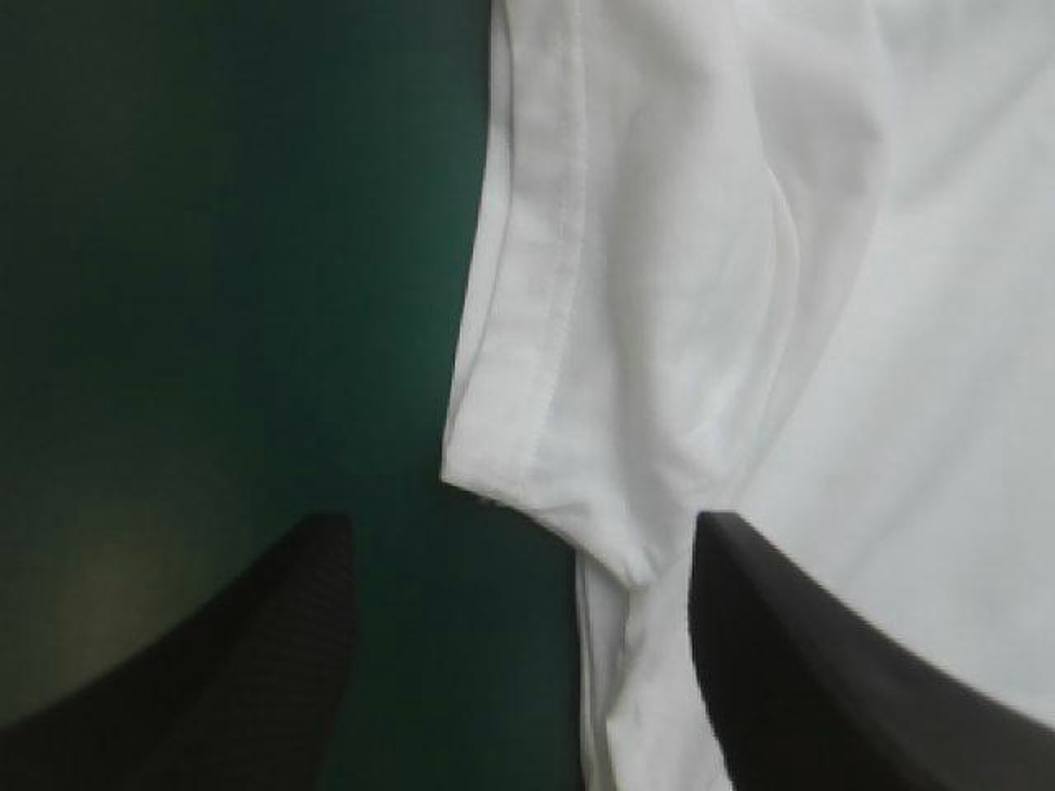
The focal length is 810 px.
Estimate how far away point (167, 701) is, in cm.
7.1
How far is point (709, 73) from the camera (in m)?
0.22
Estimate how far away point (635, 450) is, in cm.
21.4
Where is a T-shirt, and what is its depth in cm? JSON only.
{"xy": [760, 295], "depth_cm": 22.5}
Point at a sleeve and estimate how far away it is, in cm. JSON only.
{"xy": [661, 279], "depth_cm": 21.4}
